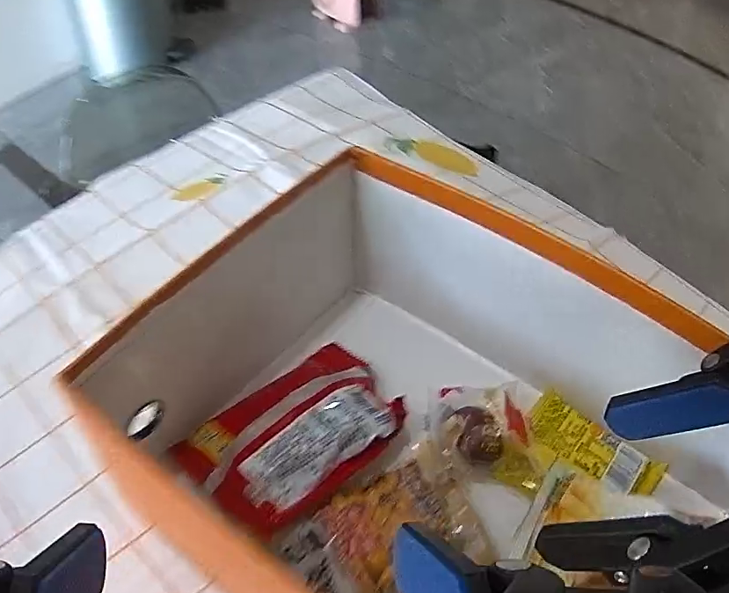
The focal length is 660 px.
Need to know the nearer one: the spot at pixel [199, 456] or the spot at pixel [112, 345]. The spot at pixel [112, 345]
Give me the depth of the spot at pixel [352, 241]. 0.404 m
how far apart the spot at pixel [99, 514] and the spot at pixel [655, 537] 0.276 m
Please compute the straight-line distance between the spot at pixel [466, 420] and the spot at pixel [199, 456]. 0.139 m
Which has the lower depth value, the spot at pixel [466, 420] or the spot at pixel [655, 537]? The spot at pixel [655, 537]
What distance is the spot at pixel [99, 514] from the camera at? 0.313 m
